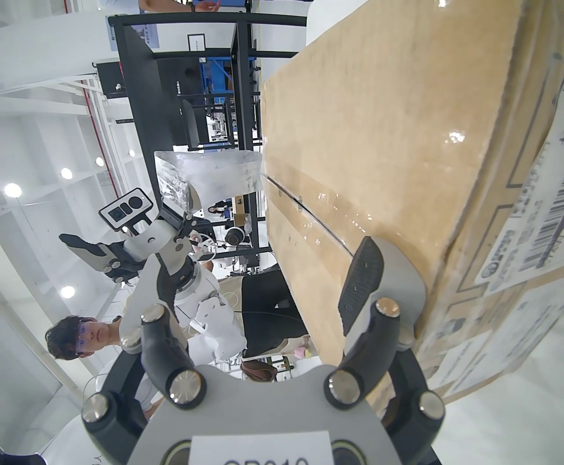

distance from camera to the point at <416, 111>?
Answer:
It's about 0.073 meters away.
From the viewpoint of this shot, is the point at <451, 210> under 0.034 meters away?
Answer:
nope
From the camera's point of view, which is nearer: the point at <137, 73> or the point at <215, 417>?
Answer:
The point at <215, 417> is nearer.
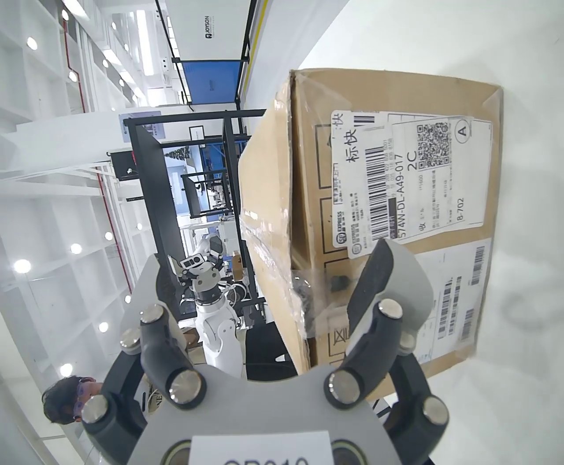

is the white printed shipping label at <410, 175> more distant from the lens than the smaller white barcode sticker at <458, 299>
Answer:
nope
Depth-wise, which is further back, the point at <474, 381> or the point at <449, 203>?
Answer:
That would be the point at <474, 381>.
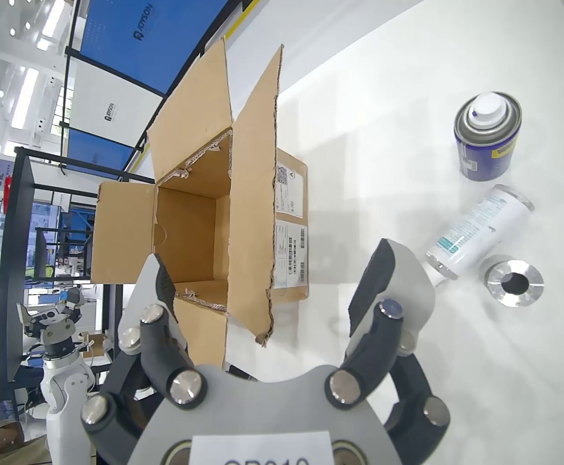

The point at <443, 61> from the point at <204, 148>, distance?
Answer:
Just about 0.340 meters.
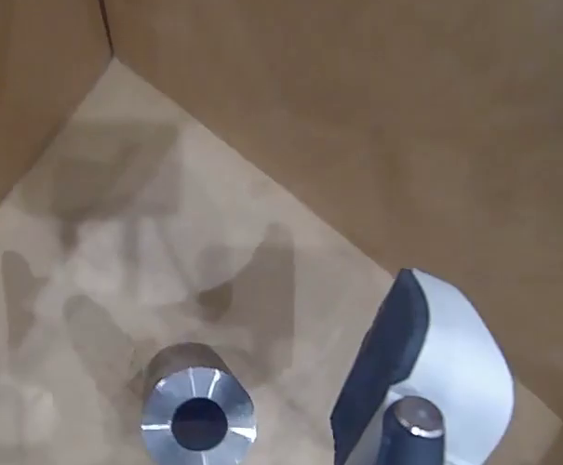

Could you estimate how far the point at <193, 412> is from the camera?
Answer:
Maybe 0.144 meters.
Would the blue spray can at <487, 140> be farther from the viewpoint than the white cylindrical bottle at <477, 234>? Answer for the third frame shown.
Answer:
nope
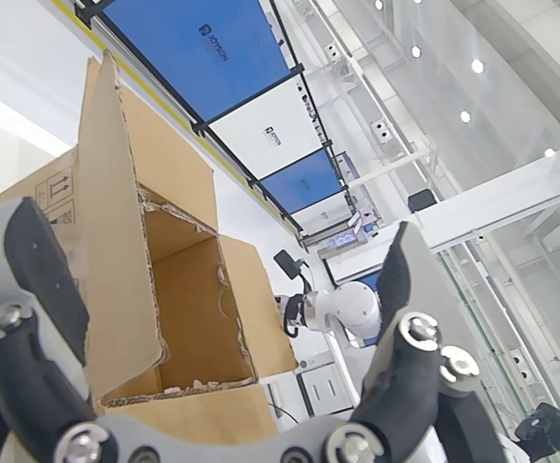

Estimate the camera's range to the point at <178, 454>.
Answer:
0.060 meters.
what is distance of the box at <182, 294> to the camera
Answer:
0.548 meters or so.
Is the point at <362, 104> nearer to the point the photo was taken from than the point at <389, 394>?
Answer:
nope
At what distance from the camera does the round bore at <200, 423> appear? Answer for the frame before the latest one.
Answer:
0.144 meters, roughly.
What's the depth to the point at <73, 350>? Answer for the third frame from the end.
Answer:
0.439 meters from the camera.
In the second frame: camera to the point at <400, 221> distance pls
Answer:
About 0.135 meters from the camera.
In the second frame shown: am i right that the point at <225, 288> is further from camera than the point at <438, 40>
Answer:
yep
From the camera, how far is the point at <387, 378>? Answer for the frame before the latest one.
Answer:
0.091 meters from the camera.
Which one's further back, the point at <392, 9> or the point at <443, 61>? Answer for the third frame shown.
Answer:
It's the point at <392, 9>.
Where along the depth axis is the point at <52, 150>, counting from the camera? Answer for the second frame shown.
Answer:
I'd estimate 2.746 meters.
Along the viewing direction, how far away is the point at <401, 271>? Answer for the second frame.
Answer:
That's 0.078 meters.
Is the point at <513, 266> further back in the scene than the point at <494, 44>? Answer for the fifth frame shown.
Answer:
yep
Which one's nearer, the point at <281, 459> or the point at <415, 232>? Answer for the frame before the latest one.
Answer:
Closer: the point at <415, 232>
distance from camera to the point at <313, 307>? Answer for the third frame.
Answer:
Depth: 0.346 meters.
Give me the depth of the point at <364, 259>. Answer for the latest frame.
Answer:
That's 6.549 meters.
